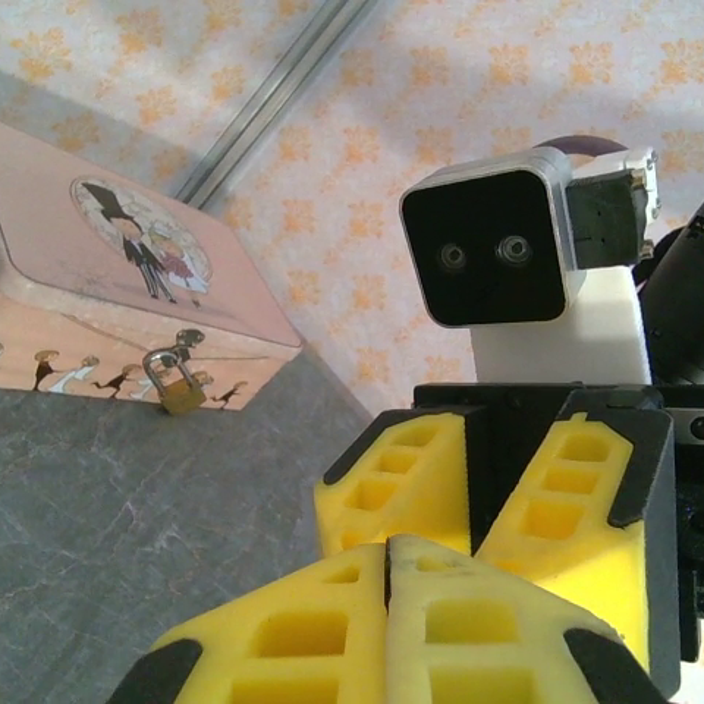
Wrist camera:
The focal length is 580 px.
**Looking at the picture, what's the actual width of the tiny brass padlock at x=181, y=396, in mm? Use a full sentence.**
The real-world width of the tiny brass padlock at x=181, y=396 is close to 27 mm.

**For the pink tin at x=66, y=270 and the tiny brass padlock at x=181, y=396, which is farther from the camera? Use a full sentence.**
Between the pink tin at x=66, y=270 and the tiny brass padlock at x=181, y=396, the greater distance from the camera belongs to the tiny brass padlock.

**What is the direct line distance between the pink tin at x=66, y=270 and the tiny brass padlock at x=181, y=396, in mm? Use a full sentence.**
Going straight from the pink tin at x=66, y=270 to the tiny brass padlock at x=181, y=396 covers 135 mm.

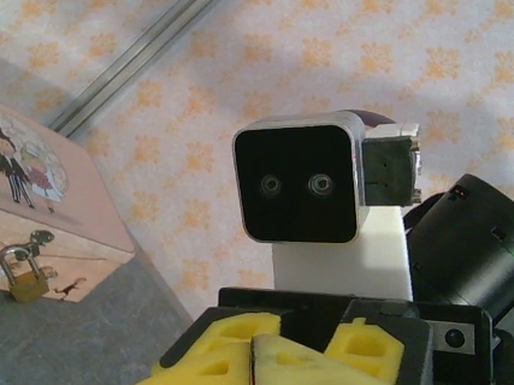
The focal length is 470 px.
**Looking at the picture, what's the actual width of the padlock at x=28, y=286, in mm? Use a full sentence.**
The real-world width of the padlock at x=28, y=286 is close to 29 mm.

